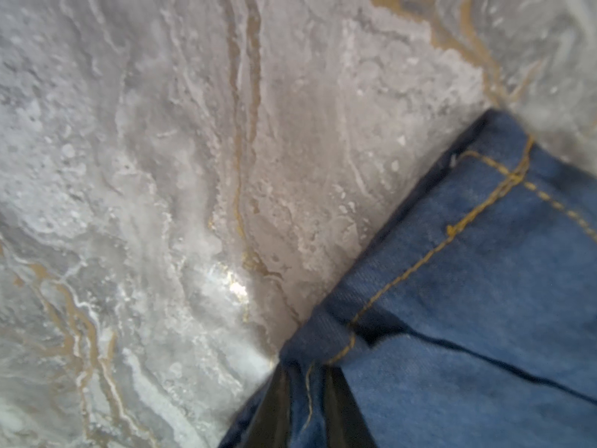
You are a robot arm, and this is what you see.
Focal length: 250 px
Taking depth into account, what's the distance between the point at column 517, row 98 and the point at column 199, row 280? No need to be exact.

Approx. 11 centimetres.

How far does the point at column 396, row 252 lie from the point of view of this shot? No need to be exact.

Approx. 8 centimetres.

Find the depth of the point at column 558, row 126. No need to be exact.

Approx. 7 centimetres.

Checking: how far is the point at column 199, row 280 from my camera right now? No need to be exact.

Approx. 9 centimetres.

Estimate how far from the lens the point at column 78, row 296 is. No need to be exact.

Approx. 9 centimetres.

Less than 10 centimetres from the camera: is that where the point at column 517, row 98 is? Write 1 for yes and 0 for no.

1

